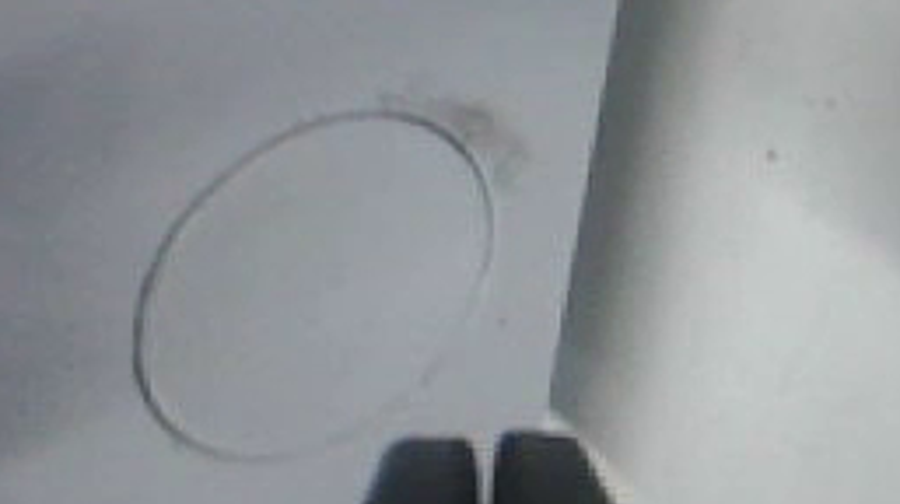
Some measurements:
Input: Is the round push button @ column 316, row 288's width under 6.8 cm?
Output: Yes
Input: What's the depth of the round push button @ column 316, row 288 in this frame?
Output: 15.2 cm
